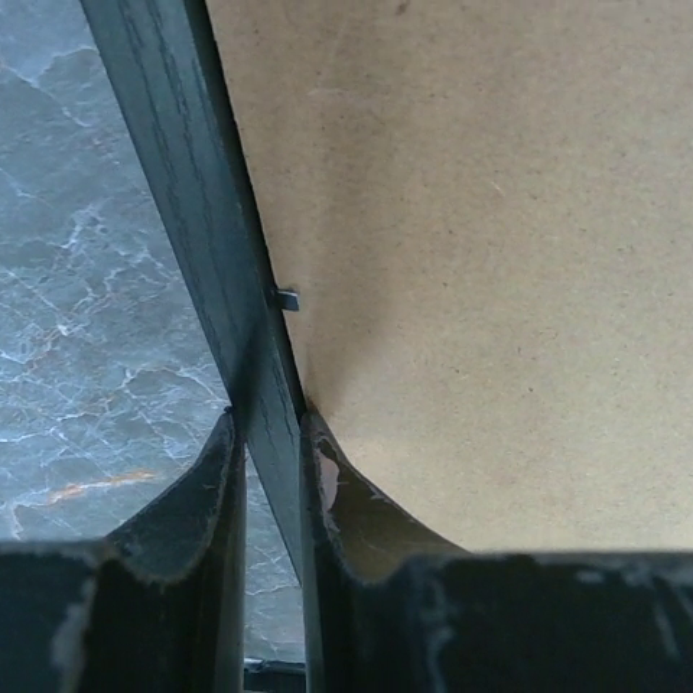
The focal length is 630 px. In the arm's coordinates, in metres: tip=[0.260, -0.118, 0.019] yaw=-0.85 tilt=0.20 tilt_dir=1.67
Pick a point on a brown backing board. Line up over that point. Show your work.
Brown backing board: pixel (569, 181)
Spot straight below the gripper: (281, 400)
Gap right in the image ≈ 0.050 m
Gap up in the image ≈ 0.064 m
Image right, in the arm's axes = (cos(yaw), sin(yaw)) = (cos(-0.85), sin(-0.85)) = (0.660, -0.751)
Image up, in the arm's axes = (-sin(yaw), cos(yaw)) = (0.751, 0.660)
Move = gap right * image right + gap up * image up = 0.050 * (0.660, -0.751) + 0.064 * (0.751, 0.660) = (0.081, 0.005) m
New position = tip + move = (0.260, -0.118) + (0.081, 0.005) = (0.341, -0.113) m
Length of the move = sqrt(0.081^2 + 0.005^2) = 0.081 m
Lined up to begin with (within 0.02 m)? 0.081 >= 0.02, so no
